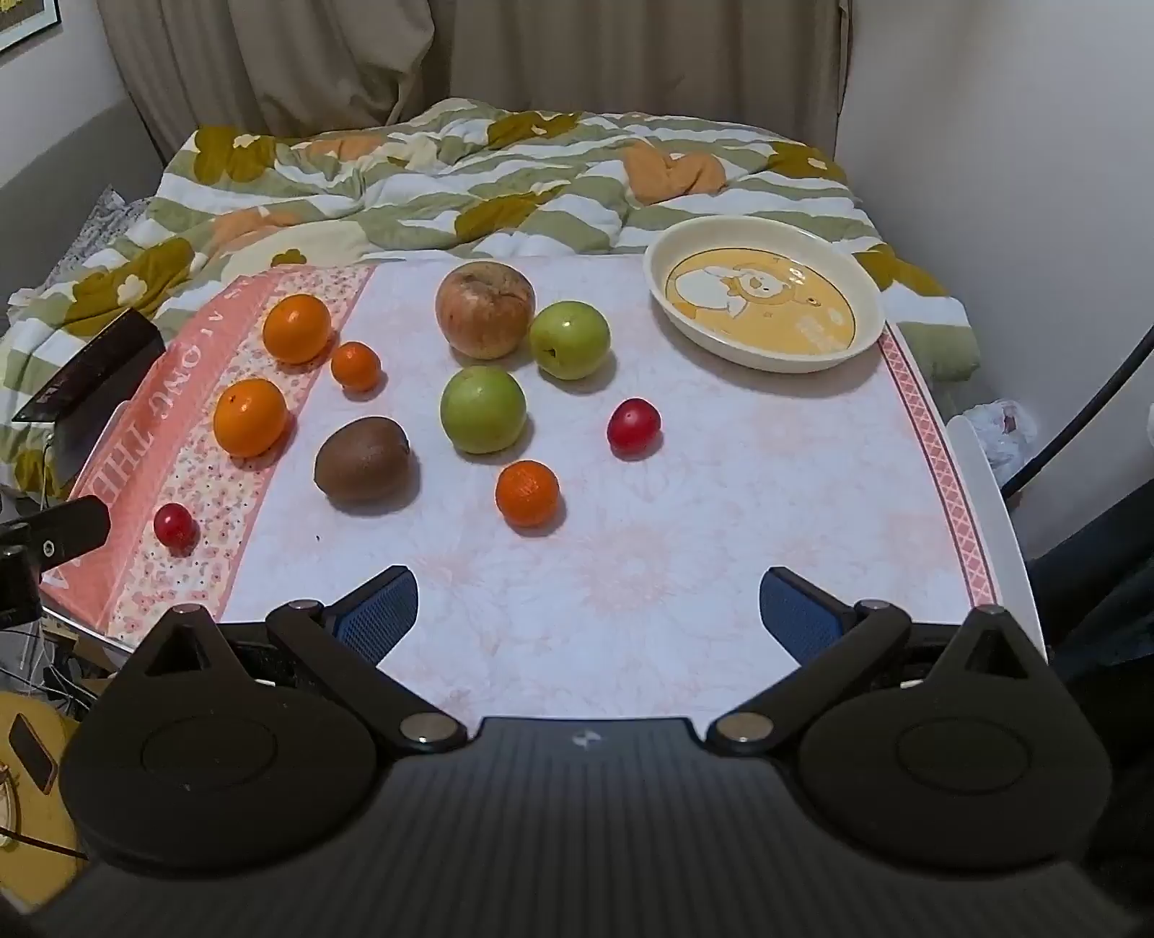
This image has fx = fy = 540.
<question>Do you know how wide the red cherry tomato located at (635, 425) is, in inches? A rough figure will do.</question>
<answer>Around 1 inch, I'd say.</answer>
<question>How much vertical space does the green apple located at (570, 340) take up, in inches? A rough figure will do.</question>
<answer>It's 2 inches tall.</answer>
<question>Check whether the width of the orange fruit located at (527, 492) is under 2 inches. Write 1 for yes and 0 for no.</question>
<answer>1</answer>
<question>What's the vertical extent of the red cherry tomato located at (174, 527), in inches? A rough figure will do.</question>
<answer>It stands 1 inch high.</answer>
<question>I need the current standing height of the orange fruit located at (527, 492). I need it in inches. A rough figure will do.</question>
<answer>It's 1 inch tall.</answer>
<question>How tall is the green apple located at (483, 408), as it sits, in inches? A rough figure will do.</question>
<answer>It's 2 inches tall.</answer>
